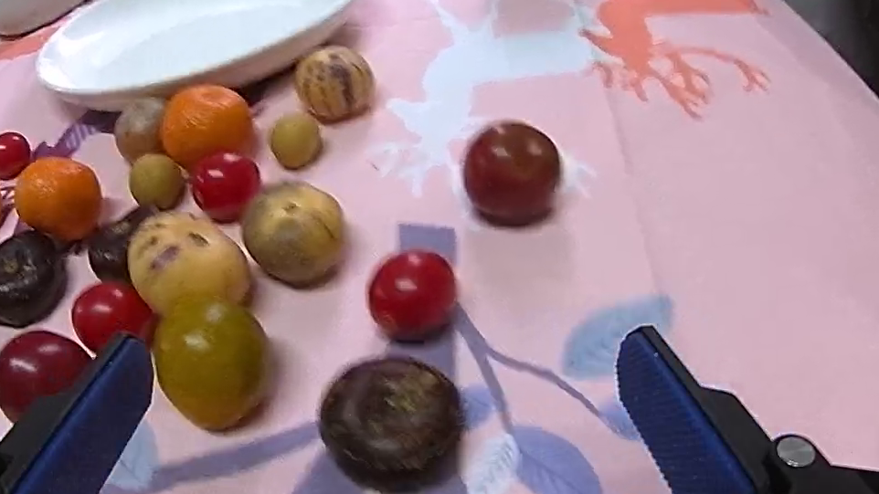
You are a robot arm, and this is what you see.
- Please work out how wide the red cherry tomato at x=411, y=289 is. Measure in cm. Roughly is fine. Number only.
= 3
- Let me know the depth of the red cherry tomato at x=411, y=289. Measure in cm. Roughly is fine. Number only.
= 18
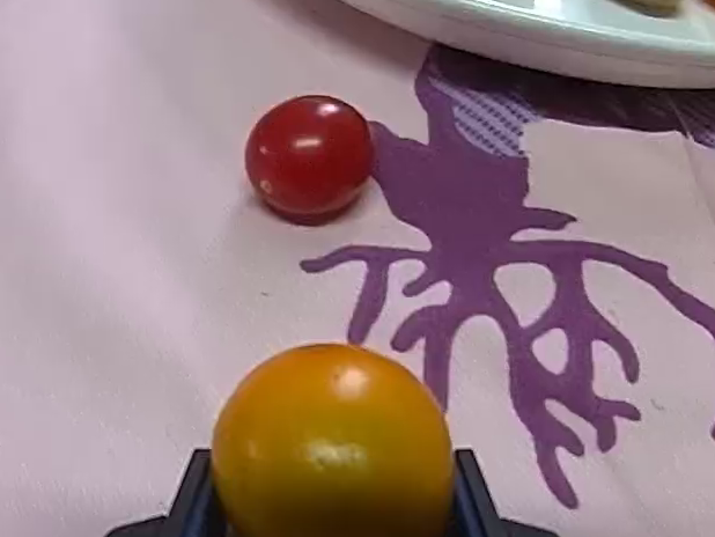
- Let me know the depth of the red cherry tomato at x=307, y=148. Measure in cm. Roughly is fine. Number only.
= 16
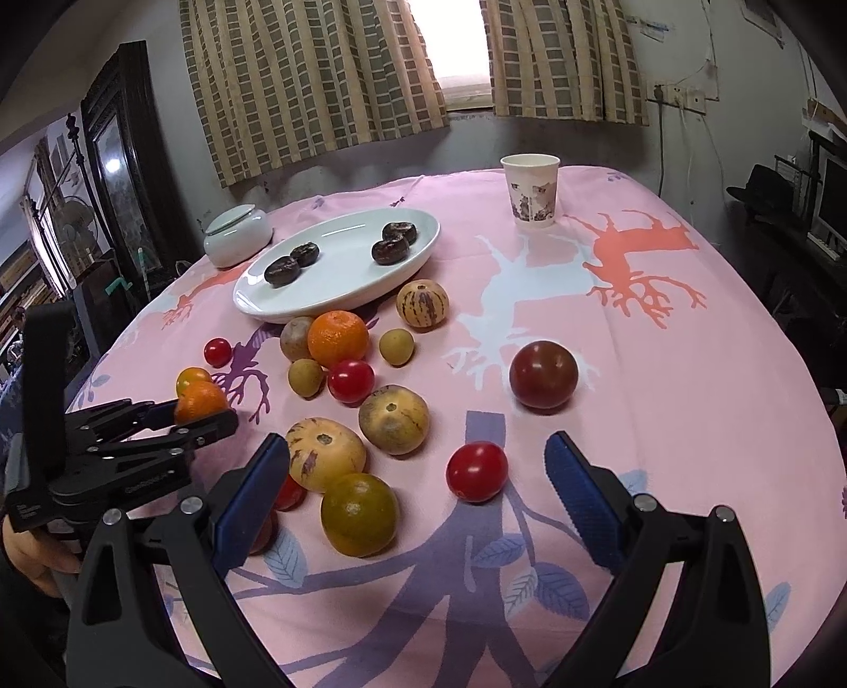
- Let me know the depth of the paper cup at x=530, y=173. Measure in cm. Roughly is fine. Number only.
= 31
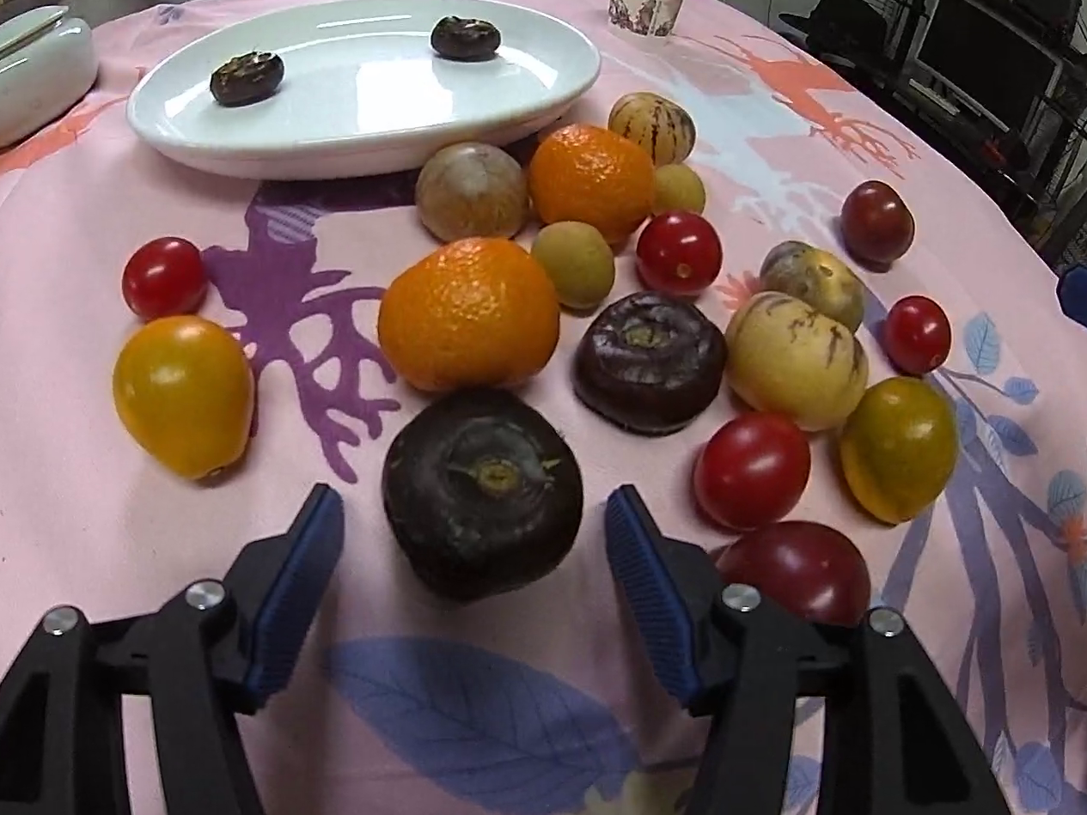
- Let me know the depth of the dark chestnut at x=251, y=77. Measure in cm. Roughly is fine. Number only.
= 24
